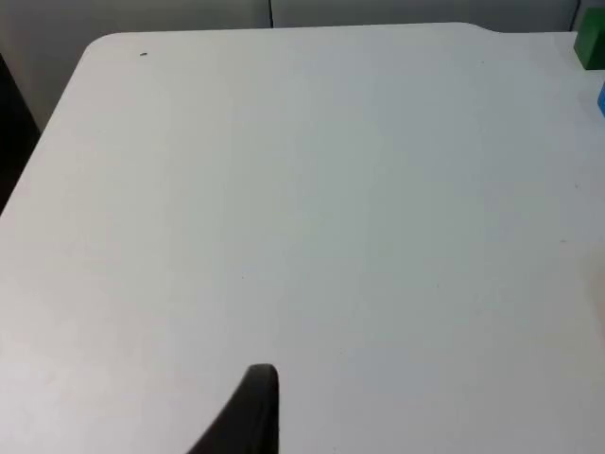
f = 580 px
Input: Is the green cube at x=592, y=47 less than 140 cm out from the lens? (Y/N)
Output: Y.
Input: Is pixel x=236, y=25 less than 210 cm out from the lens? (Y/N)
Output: Y.
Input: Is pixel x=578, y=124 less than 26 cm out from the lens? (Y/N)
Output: N.
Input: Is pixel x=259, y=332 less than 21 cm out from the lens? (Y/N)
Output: N.
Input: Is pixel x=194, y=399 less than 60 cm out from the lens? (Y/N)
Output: Y.
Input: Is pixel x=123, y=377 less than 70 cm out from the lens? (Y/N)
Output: Y.
